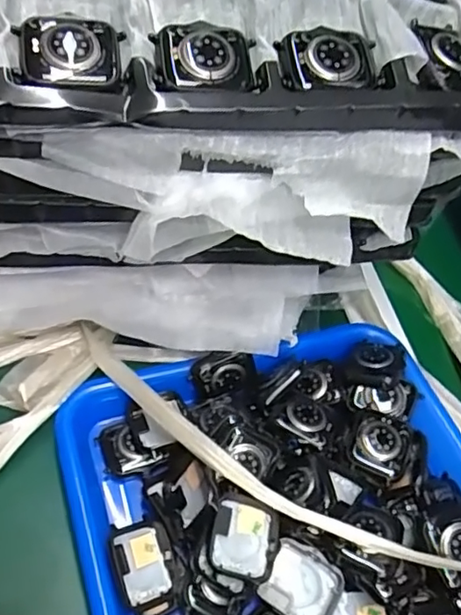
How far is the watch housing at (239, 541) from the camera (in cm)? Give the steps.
Edges: (254, 503), (234, 578)
Real size: about 4.3 cm
Size in the image = sqrt((254 - 234)^2 + (578 - 503)^2) = 78 px
Focal length: about 580 px
Distance = focal length * real size / size in the image = 580 * 4.3 / 78 = 32.0 cm
